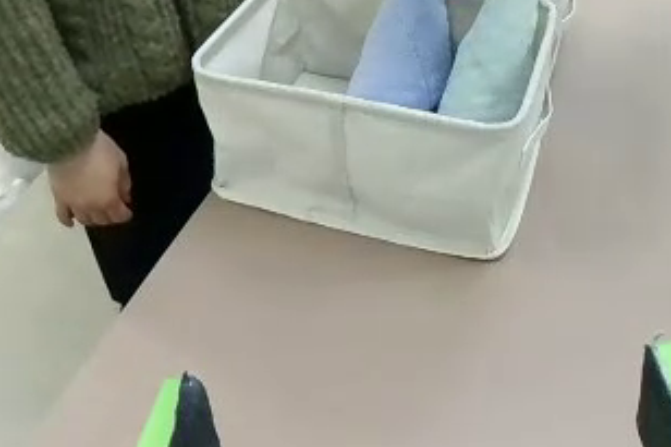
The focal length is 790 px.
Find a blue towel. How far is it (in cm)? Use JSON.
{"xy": [406, 57], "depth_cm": 66.5}
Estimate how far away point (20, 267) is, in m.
1.81
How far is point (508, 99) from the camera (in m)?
0.65
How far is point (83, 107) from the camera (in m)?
0.65
